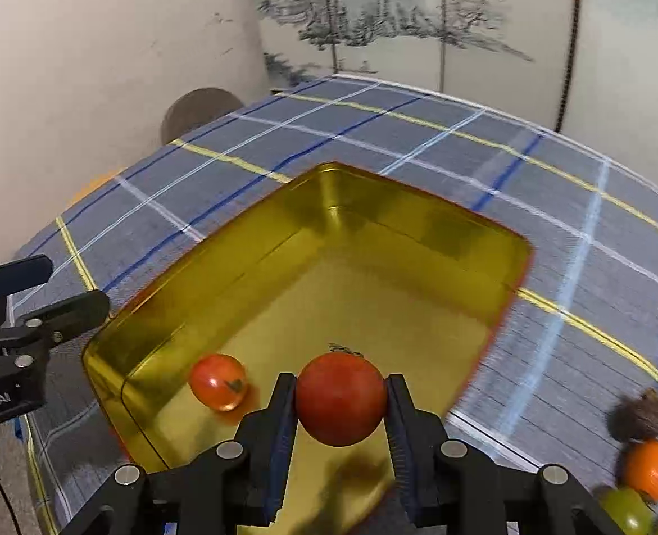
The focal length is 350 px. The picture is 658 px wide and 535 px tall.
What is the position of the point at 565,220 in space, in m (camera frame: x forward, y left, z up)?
(0.273, -0.225, 0.050)

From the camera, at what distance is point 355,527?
13.2cm

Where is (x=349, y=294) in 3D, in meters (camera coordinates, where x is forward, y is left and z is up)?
(0.235, -0.014, -0.019)

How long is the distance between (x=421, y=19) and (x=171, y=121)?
114.8 cm

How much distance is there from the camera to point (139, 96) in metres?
1.264

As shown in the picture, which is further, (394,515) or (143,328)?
(143,328)

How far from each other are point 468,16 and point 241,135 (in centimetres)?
81.1

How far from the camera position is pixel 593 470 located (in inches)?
4.97

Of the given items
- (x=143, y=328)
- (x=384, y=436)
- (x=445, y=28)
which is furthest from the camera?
(x=445, y=28)

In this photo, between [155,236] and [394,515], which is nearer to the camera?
[394,515]

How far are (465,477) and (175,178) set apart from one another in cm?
43.5

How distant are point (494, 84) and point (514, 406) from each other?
0.937 meters

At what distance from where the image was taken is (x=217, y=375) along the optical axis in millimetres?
170

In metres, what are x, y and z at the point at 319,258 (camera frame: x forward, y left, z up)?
(0.262, 0.007, 0.007)

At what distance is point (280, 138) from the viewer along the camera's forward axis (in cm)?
43.4

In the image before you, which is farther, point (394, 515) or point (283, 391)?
point (394, 515)

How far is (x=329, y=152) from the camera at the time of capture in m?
0.390

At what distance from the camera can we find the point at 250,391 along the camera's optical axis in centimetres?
19.1

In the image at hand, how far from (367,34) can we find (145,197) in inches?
44.22

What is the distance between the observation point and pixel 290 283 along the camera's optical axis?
0.812ft

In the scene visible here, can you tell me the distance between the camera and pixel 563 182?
0.318 metres

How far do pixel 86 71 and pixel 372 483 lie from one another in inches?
65.52

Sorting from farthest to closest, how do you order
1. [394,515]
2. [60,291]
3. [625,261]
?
1. [60,291]
2. [625,261]
3. [394,515]
